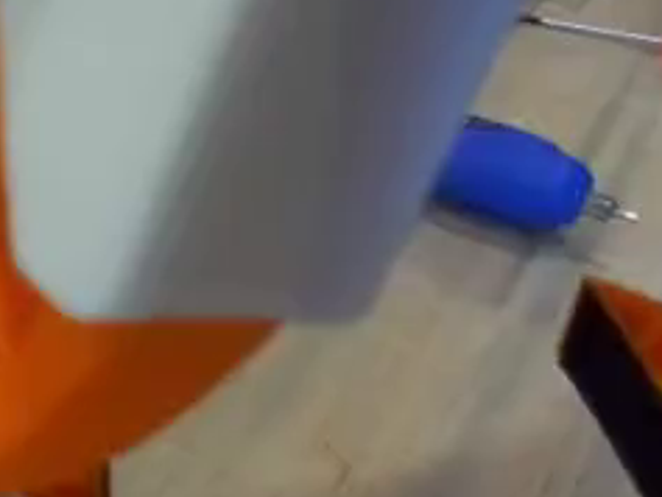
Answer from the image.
Prompt: Work out how far pixel <328, 48> is from the camera's viewpoint. Give it in inches. Return JSON.
Response: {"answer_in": 3.3}

Prompt: Pixel <185, 277> — depth? Give it in inches. Return JSON.
Response: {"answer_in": 3.4}

Prompt: distance camera pixel <420, 330>
Give it in inches. Return JSON.
Response: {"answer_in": 18.2}

Prompt: I want to know how far pixel <420, 85> is from the camera. Give it in inches. Return JSON.
Response: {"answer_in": 3.6}

Prompt: Please tell me whether pixel <526, 434> or pixel <249, 235> is farther from the camera. Return JSON.
Response: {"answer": "pixel <526, 434>"}

